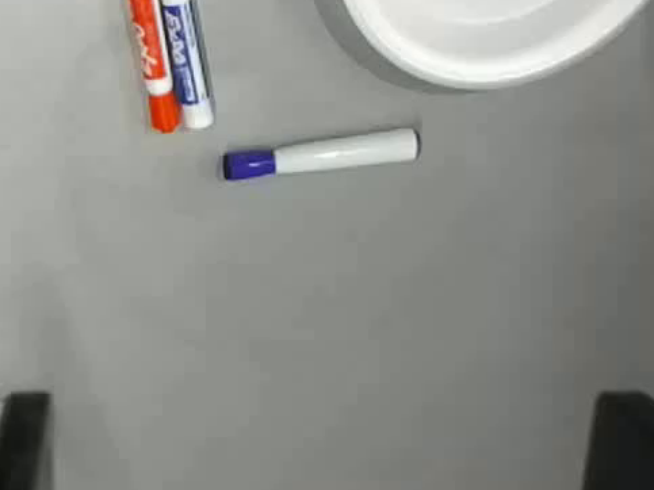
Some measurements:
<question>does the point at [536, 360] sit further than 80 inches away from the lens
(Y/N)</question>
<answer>N</answer>
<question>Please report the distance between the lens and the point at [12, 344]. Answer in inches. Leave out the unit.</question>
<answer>27</answer>
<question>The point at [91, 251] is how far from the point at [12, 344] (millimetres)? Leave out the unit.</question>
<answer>95</answer>
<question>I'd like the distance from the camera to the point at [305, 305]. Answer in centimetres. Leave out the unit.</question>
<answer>74</answer>
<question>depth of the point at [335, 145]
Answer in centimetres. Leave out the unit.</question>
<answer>66</answer>
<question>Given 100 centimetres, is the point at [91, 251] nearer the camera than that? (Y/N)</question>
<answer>Y</answer>
